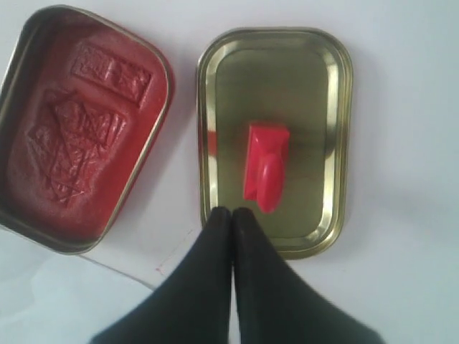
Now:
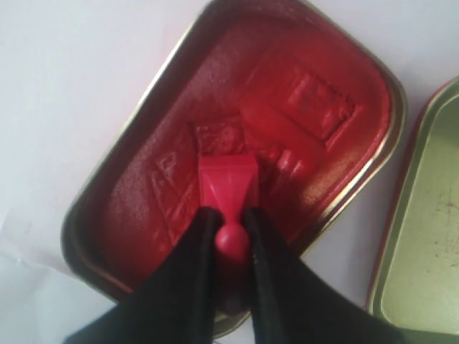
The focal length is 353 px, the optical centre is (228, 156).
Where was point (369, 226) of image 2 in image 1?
[188, 156]
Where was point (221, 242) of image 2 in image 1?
moved
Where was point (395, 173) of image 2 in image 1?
[195, 115]
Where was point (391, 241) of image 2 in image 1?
[206, 165]
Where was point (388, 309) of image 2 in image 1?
hidden
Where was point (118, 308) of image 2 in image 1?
on the gripper
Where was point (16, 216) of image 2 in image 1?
out of view
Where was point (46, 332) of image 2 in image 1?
out of view
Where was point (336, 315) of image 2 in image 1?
on the gripper
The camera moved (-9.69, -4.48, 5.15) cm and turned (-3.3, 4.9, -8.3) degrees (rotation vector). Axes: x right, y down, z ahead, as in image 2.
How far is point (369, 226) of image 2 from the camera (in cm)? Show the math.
In image 1: (188, 156)
Lens distortion: small
Without the rotation = (188, 156) rotated by (3.3, -4.9, 8.3) degrees = (159, 127)
Disparity in x = 159 − 369 = -210 px
Pixels from centre = 159 − 228 = -69 px
Depth = (focal length × move right − pixels from centre × move ahead) / disparity = (353 × (-9.69) − (-69) × 5.15) / (-210) = (-3420.57 − (-355.35)) / (-210) = -3065.22 / (-210) = 14.6 cm
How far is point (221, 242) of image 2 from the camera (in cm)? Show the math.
In image 1: it moved, so can't triangulate
Depth by eye ≈ 9.8 cm
